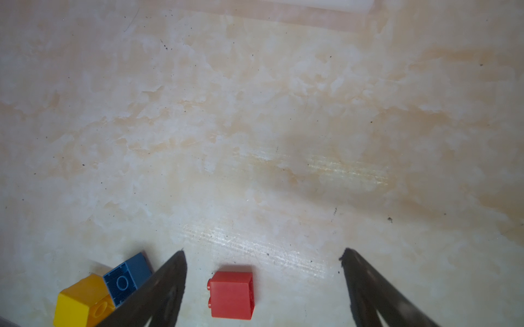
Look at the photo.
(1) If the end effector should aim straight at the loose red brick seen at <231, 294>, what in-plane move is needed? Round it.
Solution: 3 cm left, 10 cm down
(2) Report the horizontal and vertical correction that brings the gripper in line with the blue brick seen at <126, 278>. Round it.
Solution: 14 cm left, 10 cm down
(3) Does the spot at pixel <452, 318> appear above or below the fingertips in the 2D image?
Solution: below
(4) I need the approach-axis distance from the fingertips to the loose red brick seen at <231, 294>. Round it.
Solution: 4 cm
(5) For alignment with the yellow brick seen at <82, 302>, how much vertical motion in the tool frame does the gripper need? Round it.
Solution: 11 cm down
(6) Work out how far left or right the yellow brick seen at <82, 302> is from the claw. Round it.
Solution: 18 cm left
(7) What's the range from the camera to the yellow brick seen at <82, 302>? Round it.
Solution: 18 cm
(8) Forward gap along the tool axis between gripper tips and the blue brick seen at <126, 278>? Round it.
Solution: 5 cm
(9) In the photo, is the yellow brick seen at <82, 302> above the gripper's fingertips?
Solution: no
